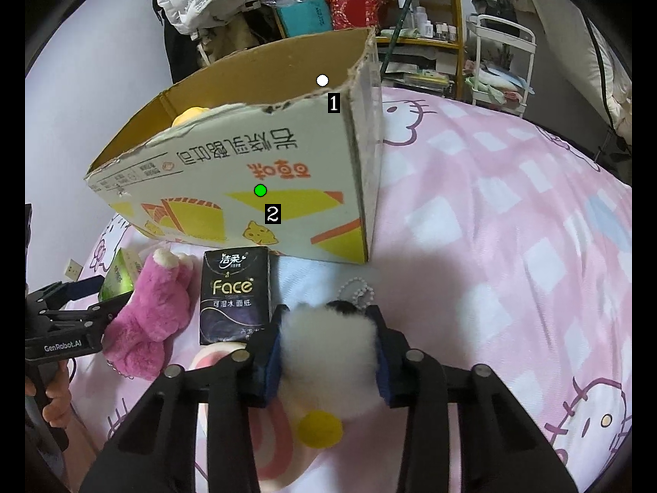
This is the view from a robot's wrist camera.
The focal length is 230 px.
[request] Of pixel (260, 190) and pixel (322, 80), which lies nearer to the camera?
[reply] pixel (260, 190)
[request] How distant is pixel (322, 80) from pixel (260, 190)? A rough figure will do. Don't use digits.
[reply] fourteen centimetres
